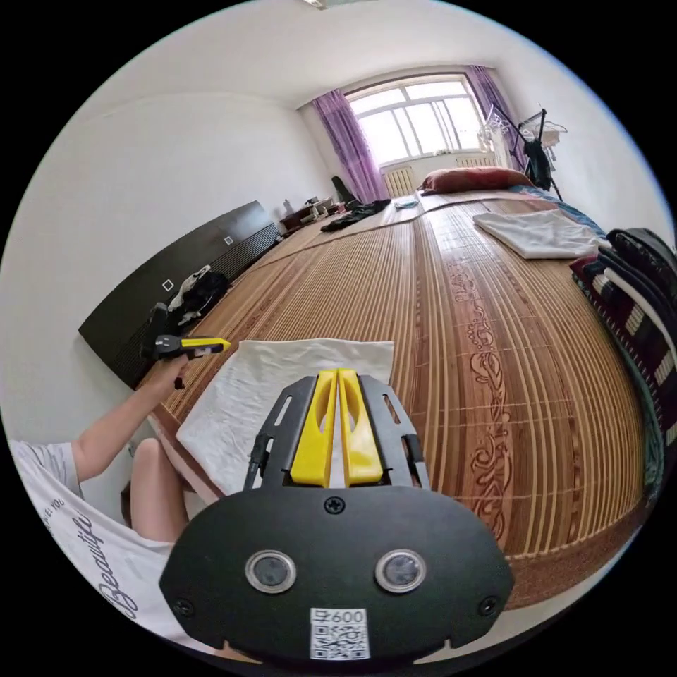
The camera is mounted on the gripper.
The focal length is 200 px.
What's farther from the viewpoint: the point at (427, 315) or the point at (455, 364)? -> The point at (427, 315)
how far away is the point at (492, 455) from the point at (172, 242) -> 2027 mm
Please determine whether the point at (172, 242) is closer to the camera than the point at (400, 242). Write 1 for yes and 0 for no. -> 0
